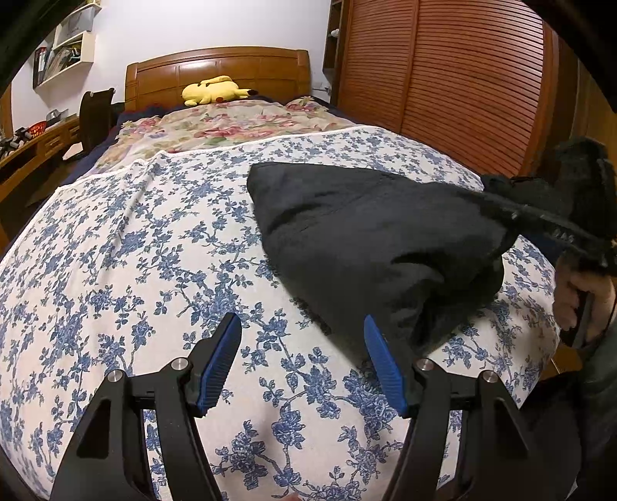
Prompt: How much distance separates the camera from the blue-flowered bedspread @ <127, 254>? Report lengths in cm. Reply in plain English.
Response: Close to 27.5 centimetres.

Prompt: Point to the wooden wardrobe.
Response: <444, 77>

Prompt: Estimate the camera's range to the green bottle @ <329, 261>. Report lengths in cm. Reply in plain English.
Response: I can't see the green bottle here.

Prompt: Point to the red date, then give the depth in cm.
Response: I don't see the red date anywhere in the frame.

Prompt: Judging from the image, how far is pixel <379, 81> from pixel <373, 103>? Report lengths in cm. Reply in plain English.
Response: ~15.1 centimetres

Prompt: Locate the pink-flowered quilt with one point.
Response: <231, 123>

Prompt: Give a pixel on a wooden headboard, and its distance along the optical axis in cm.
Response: <218, 69>, 127.2 centimetres

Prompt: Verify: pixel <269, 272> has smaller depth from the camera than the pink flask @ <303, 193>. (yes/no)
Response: The camera can't see the pink flask from here.

